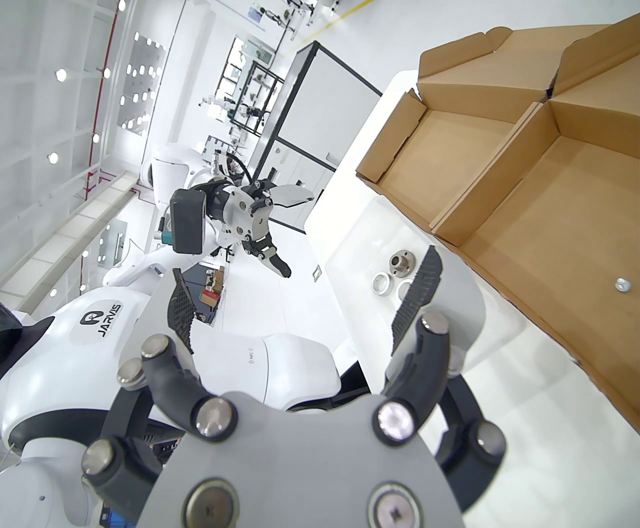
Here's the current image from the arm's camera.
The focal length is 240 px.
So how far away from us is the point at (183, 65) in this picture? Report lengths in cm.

500.6cm

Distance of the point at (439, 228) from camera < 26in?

yes

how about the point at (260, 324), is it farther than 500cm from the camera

no

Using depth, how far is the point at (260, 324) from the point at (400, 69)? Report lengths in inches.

119.3in

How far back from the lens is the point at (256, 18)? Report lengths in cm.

476.4cm

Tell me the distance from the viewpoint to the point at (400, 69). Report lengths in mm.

1932mm

